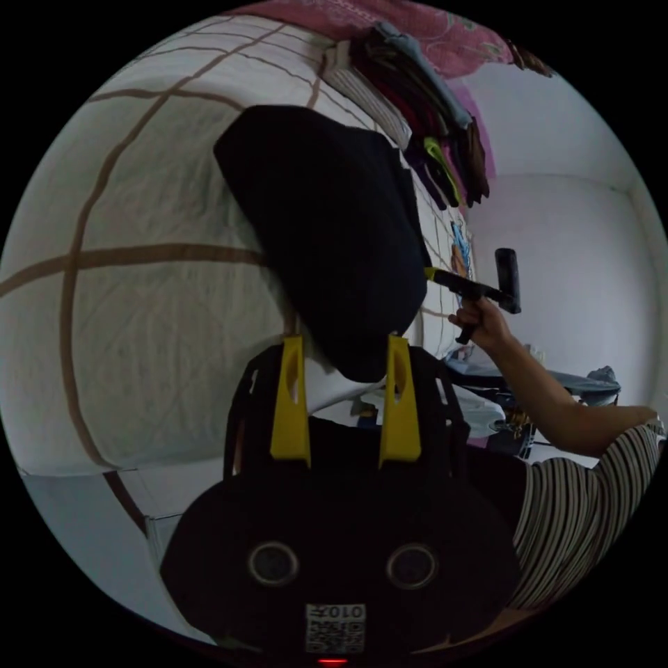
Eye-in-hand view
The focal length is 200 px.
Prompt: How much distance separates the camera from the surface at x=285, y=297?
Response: 17.7 cm

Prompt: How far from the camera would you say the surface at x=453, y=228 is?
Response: 87.6 cm

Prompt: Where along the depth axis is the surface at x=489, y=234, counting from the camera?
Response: 139.5 cm

